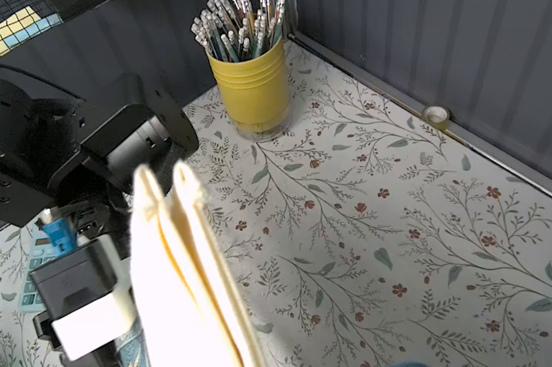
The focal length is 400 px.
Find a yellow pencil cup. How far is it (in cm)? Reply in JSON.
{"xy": [252, 82], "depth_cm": 57.7}
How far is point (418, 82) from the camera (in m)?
0.680
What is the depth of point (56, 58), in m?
0.636
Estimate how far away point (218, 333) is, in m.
0.079
